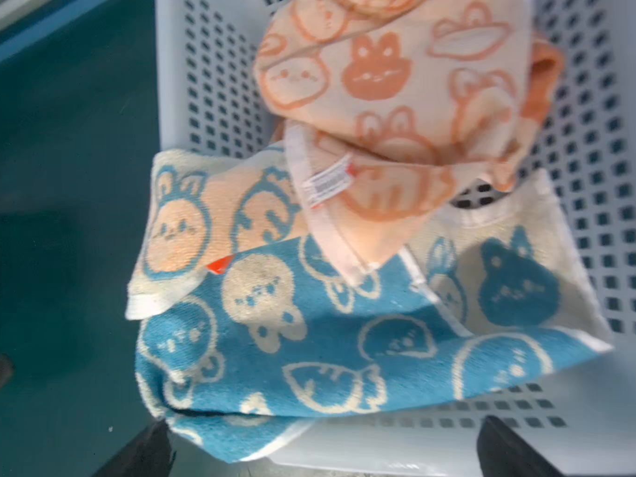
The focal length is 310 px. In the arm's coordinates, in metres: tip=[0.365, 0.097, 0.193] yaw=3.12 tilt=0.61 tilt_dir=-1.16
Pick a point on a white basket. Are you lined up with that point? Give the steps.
White basket: at (623, 416)
Going straight down, the gripper lands at: (354, 372)
Error right in the picture ≈ 0.126 m
Error up in the picture ≈ -0.013 m
Picture right, in the arm's axes = (cos(yaw), sin(yaw)) = (cos(3.12), sin(3.12)) = (-1.000, 0.022)
Picture up, in the arm's axes = (-sin(yaw), cos(yaw)) = (-0.022, -1.000)
Move = error right × picture right + error up × picture up = 0.126 × (-1.000, 0.022) + (-0.013) × (-0.022, -1.000) = (-0.126, 0.016) m
New position = tip + move = (0.365, 0.097) + (-0.126, 0.016) = (0.239, 0.113) m
Length of the move = √((-0.126)² + 0.016²) = 0.127 m
Lined up (within 0.02 m)? 0.127 ≥ 0.02, so no
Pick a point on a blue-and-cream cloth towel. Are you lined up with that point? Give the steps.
Blue-and-cream cloth towel: at (266, 352)
Going straight down, the gripper lands at: (354, 372)
Error right in the picture ≈ -0.054 m
Error up in the picture ≈ 0.008 m
Picture right, in the arm's axes = (cos(yaw), sin(yaw)) = (cos(3.12), sin(3.12)) = (-1.000, 0.022)
Picture up, in the arm's axes = (-sin(yaw), cos(yaw)) = (-0.022, -1.000)
Move = error right × picture right + error up × picture up = -0.054 × (-1.000, 0.022) + 0.008 × (-0.022, -1.000) = (0.054, -0.009) m
New position = tip + move = (0.365, 0.097) + (0.054, -0.009) = (0.419, 0.088) m
Length of the move = √(0.054² + (-0.009)²) = 0.055 m
Lined up (within 0.02 m)? 0.055 ≥ 0.02, so no
